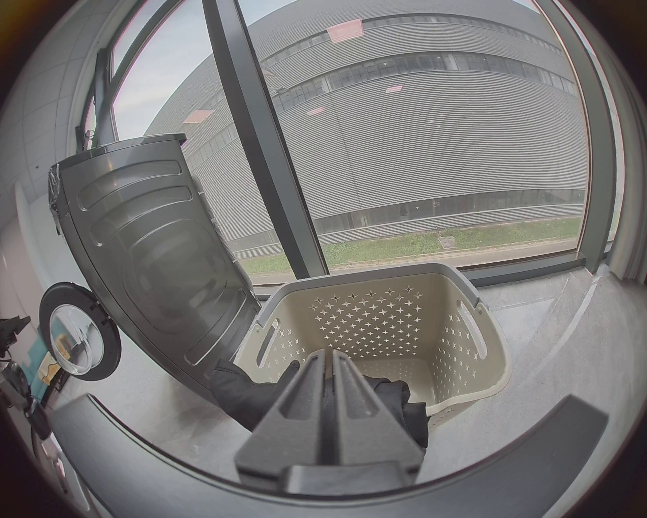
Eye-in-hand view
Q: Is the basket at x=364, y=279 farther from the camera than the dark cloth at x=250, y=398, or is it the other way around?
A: basket
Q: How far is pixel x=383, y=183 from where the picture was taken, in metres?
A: 0.575
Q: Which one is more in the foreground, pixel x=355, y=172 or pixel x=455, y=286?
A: pixel x=455, y=286
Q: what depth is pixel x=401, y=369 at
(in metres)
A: 0.392
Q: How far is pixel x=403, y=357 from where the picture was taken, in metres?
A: 0.405
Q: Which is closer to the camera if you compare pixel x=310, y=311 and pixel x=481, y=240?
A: pixel x=310, y=311
